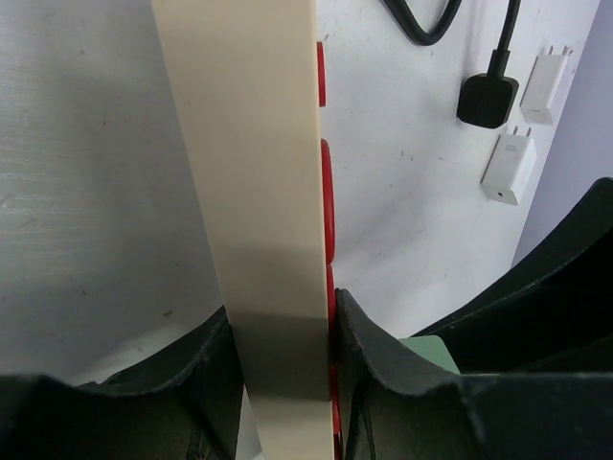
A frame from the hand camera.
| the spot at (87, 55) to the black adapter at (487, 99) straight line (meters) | 0.251 |
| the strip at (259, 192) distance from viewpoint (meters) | 0.088 |
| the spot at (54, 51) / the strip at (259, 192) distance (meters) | 0.065 |
